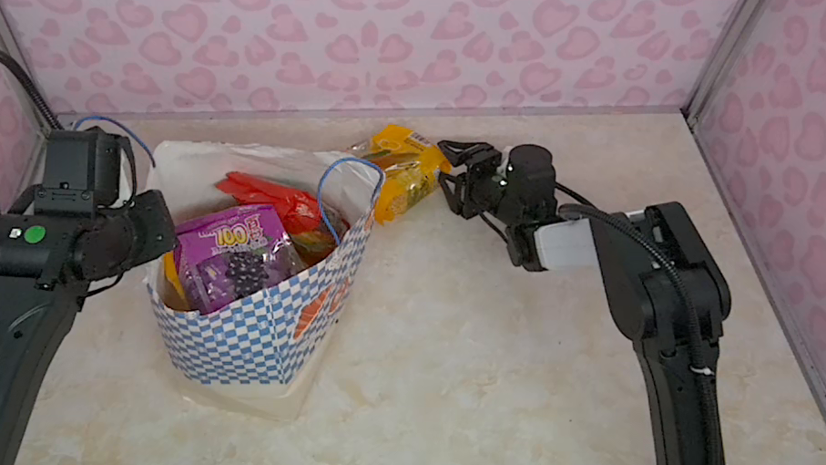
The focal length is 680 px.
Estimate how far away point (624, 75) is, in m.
1.220
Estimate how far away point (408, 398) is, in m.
0.910
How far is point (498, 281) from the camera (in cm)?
100.1
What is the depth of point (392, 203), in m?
1.042
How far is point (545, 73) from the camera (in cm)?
121.1
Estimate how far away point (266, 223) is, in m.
0.813
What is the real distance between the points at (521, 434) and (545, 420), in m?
0.040
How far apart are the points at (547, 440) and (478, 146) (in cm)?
41.6
